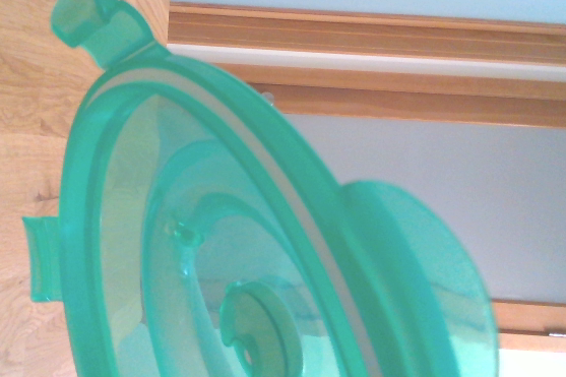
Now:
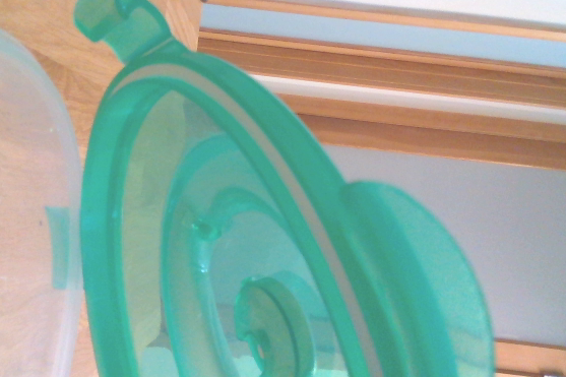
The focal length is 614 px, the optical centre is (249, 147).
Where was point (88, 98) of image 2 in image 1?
[25, 80]
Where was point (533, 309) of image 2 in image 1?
[536, 270]
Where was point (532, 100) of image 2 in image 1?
[528, 58]
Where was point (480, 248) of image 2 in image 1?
[480, 211]
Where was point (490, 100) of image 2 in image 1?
[484, 60]
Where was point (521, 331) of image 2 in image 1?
[525, 292]
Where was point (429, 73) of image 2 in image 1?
[421, 37]
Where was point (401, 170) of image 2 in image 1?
[398, 137]
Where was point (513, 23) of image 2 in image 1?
out of view
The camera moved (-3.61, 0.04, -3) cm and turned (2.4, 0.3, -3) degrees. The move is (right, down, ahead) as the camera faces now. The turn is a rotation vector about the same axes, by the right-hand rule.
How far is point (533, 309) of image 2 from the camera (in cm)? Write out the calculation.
Same point in image 1: (536, 270)
Lens distortion: small
Corrected for the turn = (536, 270) rotated by (-2.4, -0.3, 3) degrees = (527, 312)
Disparity in x = 527 - 533 = -6 px, too small to triangulate
Estimated depth ≈ 220.1 cm
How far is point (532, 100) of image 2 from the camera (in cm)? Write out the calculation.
Same point in image 1: (528, 58)
Lens distortion: small
Corrected for the turn = (528, 58) rotated by (-2.4, -0.3, 3) degrees = (526, 99)
Disparity in x = 526 - 532 = -6 px, too small to triangulate
Estimated depth ≈ 214.8 cm
